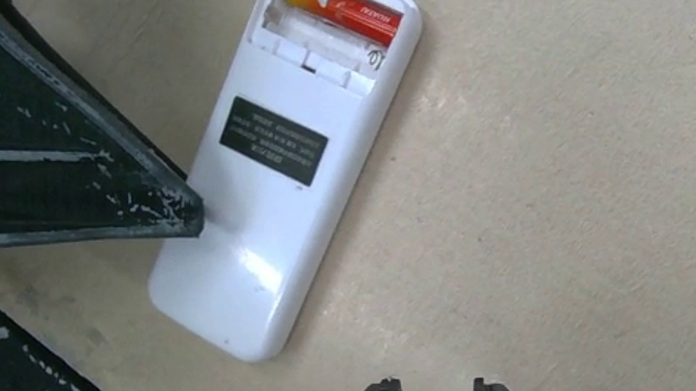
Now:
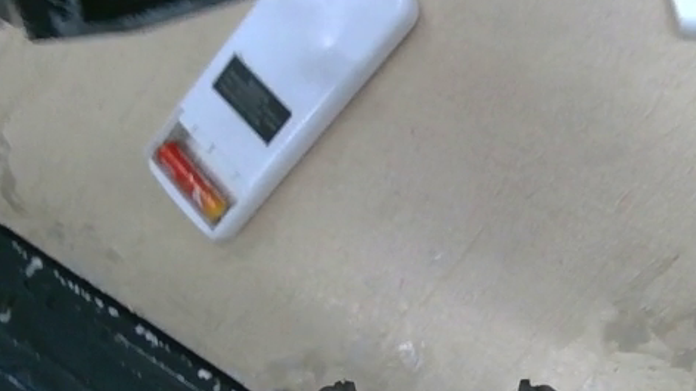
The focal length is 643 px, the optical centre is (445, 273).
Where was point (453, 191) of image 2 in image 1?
[524, 316]
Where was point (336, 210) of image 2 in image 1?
[377, 319]
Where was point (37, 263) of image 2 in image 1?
[3, 333]
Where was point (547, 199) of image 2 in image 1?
[641, 342]
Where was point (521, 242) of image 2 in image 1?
[603, 388]
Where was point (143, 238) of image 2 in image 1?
[135, 320]
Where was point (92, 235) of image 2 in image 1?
[72, 308]
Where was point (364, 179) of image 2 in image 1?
[415, 287]
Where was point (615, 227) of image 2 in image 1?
out of view
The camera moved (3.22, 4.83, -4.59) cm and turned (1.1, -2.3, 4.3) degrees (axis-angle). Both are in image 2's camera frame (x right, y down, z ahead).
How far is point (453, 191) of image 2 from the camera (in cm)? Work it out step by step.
Same point in image 1: (524, 316)
Lens distortion: small
With the camera's turn undone = (524, 316) rotated by (-1.1, 2.3, -4.3) degrees = (554, 322)
Disparity in y = 322 − 191 = 131 px
Pixels from centre = 322 − 273 = 49 px
Depth = (focal length × move down − pixels from centre × move ahead) / disparity = (643 × 4.83 − 49 × (-4.59)) / 131 = (3105.69 − (-224.91)) / 131 = 3330.6 / 131 = 25.4 cm
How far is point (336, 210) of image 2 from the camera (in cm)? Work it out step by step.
Same point in image 1: (377, 319)
Lens distortion: small
With the camera's turn undone = (377, 319) rotated by (-1.1, 2.3, -4.3) degrees = (407, 335)
Disparity in y = 335 − 210 = 125 px
Pixels from centre = 335 − 273 = 62 px
Depth = (focal length × move down − pixels from centre × move ahead) / disparity = (643 × 4.83 − 62 × (-4.59)) / 125 = (3105.69 − (-284.58)) / 125 = 3390.27 / 125 = 27.1 cm
